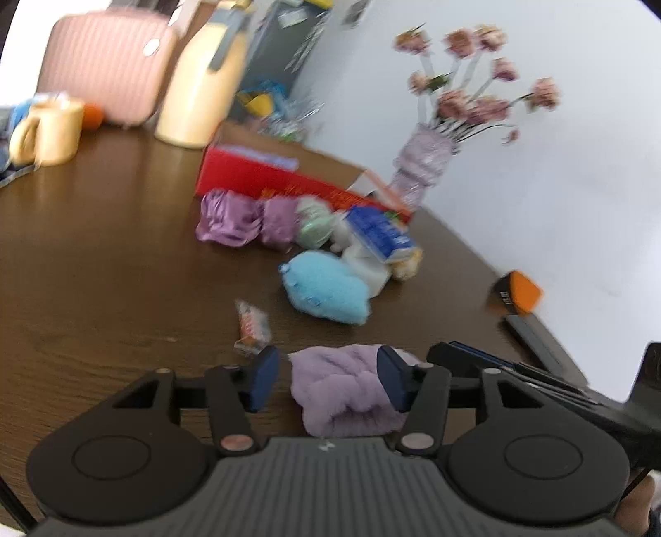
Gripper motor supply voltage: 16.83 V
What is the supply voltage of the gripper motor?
The gripper motor supply voltage is 16.83 V.

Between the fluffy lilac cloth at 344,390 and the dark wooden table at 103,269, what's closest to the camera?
fluffy lilac cloth

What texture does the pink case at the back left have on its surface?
It has a ribbed surface with raised parallel lines.

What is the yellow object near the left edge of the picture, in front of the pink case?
A mug

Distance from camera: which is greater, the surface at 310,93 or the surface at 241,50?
surface at 310,93

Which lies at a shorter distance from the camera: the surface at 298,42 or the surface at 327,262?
surface at 327,262

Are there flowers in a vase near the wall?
Yes, there are flowers in a vase beside the wall.

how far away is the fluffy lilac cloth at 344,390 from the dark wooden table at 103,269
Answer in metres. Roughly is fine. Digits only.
0.21

